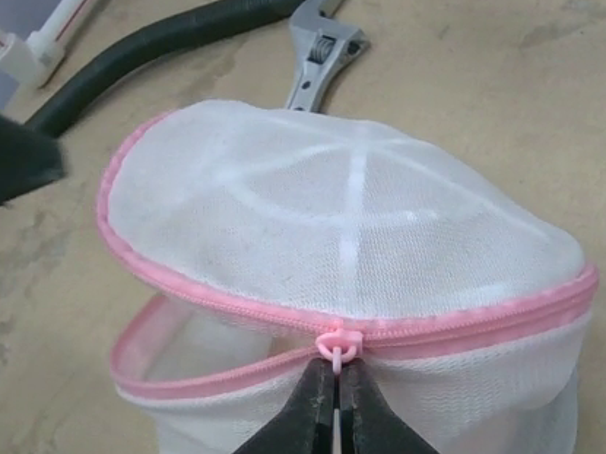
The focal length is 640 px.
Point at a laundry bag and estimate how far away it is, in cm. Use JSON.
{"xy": [324, 244], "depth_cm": 15.1}
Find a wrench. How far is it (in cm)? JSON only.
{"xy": [329, 41], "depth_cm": 40.6}
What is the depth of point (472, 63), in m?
0.36
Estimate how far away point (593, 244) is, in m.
0.28
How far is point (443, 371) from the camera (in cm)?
14.8
